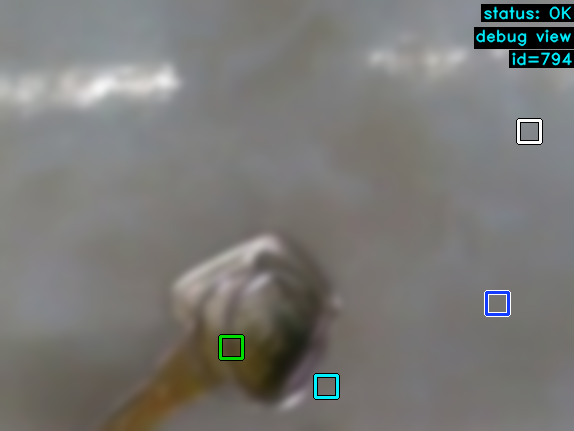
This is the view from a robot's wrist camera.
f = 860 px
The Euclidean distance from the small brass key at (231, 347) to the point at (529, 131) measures 2.2 in.
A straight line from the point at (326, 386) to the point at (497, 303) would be 1.2 in long.
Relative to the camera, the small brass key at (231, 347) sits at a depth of 5.3 in.
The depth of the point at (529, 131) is 5.2 in.
